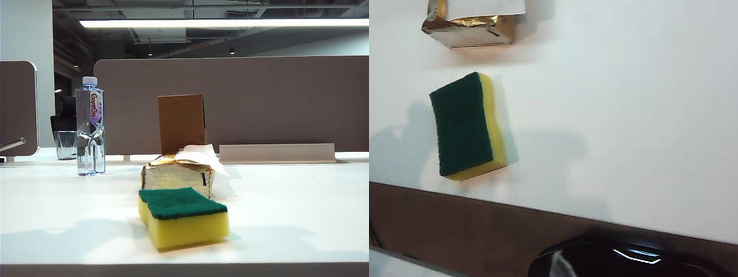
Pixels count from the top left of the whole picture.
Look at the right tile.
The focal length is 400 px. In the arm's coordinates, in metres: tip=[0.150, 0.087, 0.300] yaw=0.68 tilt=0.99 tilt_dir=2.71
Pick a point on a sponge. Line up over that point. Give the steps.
Sponge: pixel (472, 126)
Spot straight below the gripper: (686, 243)
Offset right in the picture ≈ -0.192 m
Offset up in the picture ≈ 0.111 m
Picture right, in the arm's axes = (cos(yaw), sin(yaw)) = (cos(0.68), sin(0.68)) = (0.778, 0.629)
Picture up, in the arm's axes = (-sin(yaw), cos(yaw)) = (-0.629, 0.778)
Move = offset right × picture right + offset up × picture up = -0.192 × (0.778, 0.629) + 0.111 × (-0.629, 0.778) = (-0.219, -0.034) m
Goal = tip + move = (0.150, 0.087) + (-0.219, -0.034) = (-0.069, 0.053) m
Length of the move = √((-0.219)² + (-0.034)²) = 0.222 m
Lined up to begin with (within 0.02 m)? 0.222 ≥ 0.02, so no
